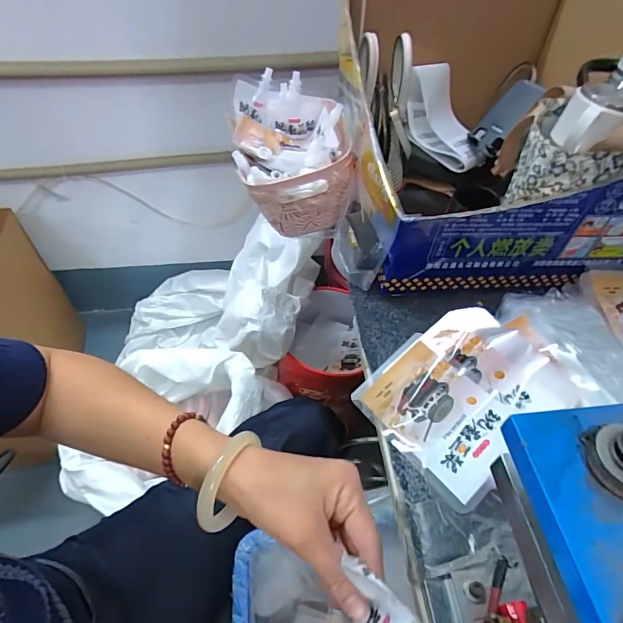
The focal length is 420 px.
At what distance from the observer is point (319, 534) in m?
0.273

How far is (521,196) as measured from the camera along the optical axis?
1.605ft

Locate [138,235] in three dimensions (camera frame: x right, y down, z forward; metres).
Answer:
(-0.475, -0.210, 1.168)

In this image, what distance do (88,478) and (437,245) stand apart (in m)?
0.699

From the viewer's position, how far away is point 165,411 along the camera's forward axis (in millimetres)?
330

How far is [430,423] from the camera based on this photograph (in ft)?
1.422

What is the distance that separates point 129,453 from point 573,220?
516 mm

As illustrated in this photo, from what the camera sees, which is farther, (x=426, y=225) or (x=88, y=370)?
(x=426, y=225)

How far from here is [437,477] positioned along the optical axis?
0.396m

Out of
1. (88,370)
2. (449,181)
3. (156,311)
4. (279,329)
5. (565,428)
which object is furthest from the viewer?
(156,311)

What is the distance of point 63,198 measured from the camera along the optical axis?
1051mm

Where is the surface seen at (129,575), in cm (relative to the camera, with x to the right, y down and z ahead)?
(-20.0, 29.0, 46.6)

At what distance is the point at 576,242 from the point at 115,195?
1006 millimetres

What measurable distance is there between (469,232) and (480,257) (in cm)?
4.9

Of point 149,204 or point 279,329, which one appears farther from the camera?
point 149,204

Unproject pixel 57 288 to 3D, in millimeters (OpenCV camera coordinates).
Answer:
(-692, -62, 1154)

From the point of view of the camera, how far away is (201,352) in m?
0.893

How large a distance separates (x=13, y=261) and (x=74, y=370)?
3.051 feet

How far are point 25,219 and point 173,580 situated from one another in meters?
1.010

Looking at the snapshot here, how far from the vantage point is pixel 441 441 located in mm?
421

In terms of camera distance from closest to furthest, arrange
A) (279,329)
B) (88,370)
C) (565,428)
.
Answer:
(565,428) < (88,370) < (279,329)

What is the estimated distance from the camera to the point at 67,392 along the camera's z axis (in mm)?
343

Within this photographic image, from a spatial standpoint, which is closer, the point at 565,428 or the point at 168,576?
the point at 565,428
